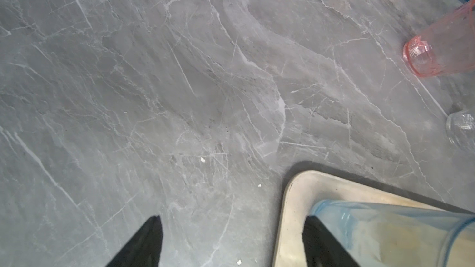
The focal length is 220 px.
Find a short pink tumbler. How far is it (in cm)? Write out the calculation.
Location: (471, 41)
Opposite edges: (452, 11), (466, 70)
Apparent span = sqrt((466 - 452)^2 + (70 - 11)^2) = 61 px
Actual span ≈ 7.5 cm
Depth = focal length * actual span / apparent span = 220 * 7.5 / 61 = 27.0 cm
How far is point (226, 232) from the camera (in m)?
0.227
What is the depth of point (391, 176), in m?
0.296
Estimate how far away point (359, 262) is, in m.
0.172
